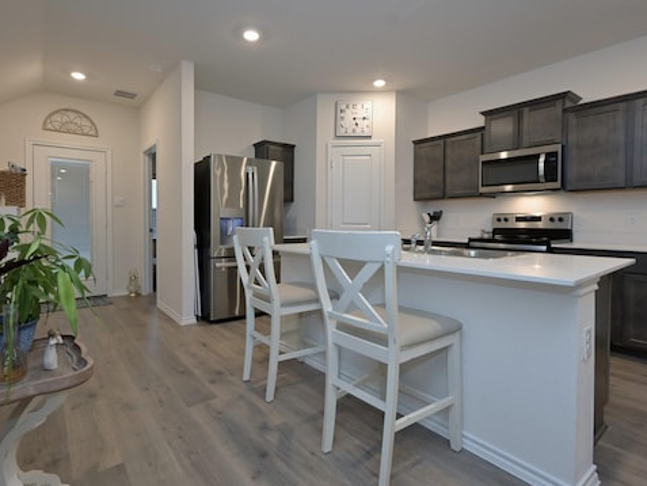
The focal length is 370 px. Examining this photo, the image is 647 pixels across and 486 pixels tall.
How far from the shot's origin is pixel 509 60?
371 cm

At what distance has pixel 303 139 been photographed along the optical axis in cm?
481

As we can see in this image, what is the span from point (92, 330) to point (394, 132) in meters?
3.94

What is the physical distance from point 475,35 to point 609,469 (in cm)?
316

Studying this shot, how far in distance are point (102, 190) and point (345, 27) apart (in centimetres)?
389

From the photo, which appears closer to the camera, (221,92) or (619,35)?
(619,35)

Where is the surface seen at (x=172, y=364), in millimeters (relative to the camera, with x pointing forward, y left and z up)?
(2758, 1138, -908)

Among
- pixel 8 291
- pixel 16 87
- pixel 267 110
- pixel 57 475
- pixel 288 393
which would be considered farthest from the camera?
pixel 267 110

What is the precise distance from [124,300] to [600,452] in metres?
4.97

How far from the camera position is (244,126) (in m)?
4.94

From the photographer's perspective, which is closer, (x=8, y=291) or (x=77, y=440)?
(x=8, y=291)

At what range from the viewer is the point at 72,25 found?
2.88m

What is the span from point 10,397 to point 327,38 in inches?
128

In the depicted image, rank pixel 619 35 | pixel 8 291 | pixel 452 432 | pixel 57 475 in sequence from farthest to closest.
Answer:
pixel 619 35
pixel 452 432
pixel 57 475
pixel 8 291

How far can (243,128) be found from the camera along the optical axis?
4932mm

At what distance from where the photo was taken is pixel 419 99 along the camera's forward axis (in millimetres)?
4813

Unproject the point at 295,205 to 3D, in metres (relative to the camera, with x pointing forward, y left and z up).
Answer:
(5.02, 0.40, 0.52)

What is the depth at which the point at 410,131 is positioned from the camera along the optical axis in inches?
186

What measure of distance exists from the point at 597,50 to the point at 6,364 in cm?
475

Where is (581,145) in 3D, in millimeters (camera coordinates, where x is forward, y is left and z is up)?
(3384, -2308, 879)

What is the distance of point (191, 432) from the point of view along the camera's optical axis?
6.26 feet

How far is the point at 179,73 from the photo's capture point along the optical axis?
366 cm

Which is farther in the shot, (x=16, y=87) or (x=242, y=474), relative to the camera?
(x=16, y=87)
